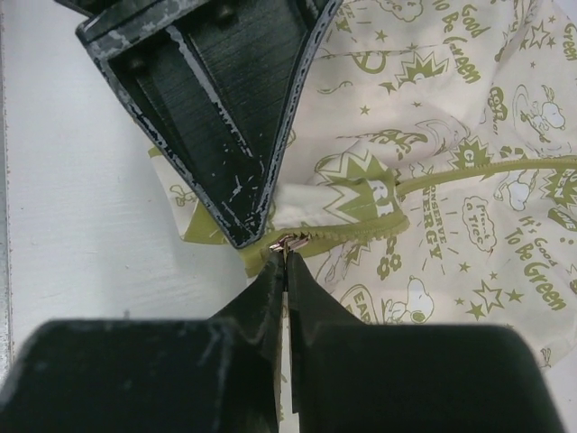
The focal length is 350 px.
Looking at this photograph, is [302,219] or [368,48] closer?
[302,219]

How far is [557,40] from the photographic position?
0.364m

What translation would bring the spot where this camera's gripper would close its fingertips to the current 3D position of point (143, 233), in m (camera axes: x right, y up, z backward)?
(-0.096, 0.008, -0.083)

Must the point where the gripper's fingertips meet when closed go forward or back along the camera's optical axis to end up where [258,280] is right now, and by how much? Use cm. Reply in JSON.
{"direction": "back", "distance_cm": 4.1}

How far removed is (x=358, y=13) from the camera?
0.222 metres

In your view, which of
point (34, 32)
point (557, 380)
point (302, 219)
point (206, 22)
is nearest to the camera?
point (206, 22)

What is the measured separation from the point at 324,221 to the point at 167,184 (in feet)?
0.261

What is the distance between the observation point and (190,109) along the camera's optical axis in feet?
0.374

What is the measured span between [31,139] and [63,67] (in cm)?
6.0

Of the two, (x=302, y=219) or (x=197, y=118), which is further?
(x=302, y=219)

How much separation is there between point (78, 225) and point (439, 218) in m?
0.268

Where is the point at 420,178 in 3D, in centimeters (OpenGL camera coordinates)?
(10.8, 3.4, -28.9)

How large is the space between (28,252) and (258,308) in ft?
0.636

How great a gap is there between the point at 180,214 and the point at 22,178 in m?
0.135

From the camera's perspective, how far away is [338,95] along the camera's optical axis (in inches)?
7.98

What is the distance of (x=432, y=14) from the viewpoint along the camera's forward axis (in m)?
0.232

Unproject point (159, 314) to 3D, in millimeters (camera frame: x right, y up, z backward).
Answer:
(-83, -60, -222)

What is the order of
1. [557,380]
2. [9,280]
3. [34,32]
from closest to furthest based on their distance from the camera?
[9,280] → [34,32] → [557,380]

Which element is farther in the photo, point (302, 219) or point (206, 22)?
point (302, 219)

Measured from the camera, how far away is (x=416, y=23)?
22.8 centimetres

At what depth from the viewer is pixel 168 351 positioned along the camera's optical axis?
0.106ft

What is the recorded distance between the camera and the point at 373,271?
264 mm

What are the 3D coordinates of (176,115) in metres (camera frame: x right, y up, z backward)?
(-0.037, 0.034, -0.114)

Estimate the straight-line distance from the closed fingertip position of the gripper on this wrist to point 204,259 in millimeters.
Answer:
107

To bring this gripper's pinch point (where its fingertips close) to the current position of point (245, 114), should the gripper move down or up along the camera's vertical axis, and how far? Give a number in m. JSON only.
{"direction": "up", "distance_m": 0.053}

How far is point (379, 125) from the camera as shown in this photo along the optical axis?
20.8 cm
